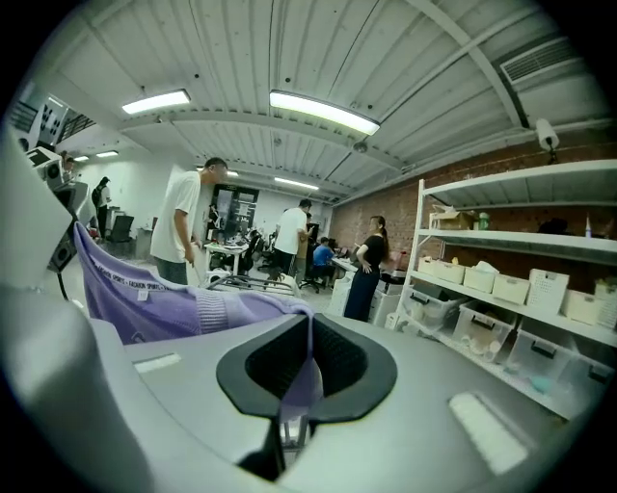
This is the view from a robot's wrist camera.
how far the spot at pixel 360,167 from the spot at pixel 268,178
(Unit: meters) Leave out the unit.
2.73

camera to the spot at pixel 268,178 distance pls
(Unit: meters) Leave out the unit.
4.16

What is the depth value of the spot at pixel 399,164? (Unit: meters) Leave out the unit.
2.20

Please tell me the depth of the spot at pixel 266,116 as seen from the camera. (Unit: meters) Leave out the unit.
1.70

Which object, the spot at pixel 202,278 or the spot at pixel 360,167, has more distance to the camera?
spot at pixel 360,167

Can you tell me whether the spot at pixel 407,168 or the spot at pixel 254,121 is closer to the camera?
spot at pixel 254,121

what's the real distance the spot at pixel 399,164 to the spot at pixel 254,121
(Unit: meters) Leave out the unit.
2.50

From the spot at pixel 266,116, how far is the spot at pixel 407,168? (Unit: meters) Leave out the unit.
2.40

